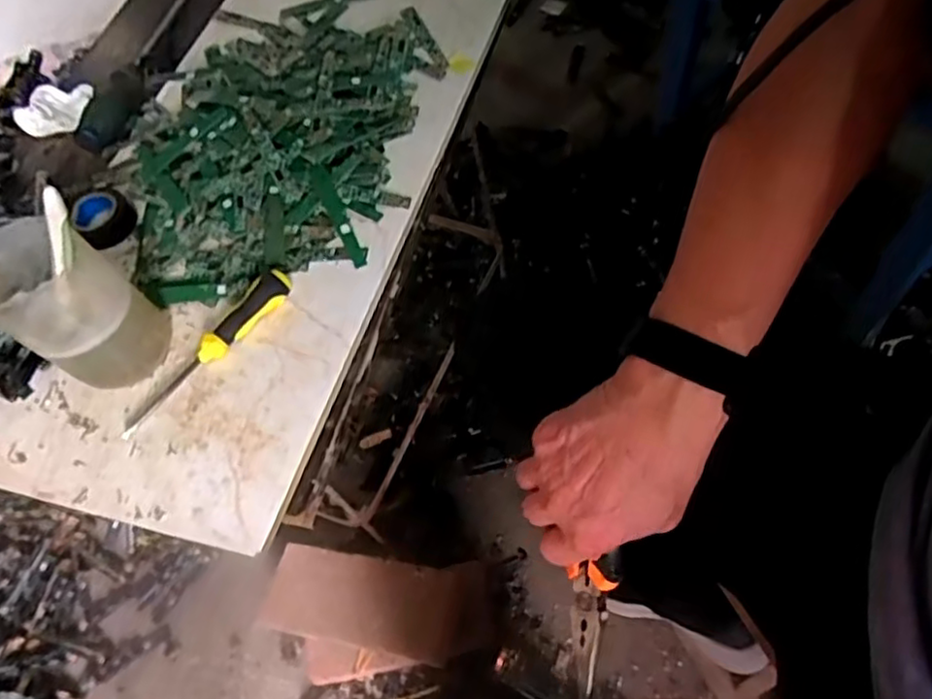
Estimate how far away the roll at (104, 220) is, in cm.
57.0
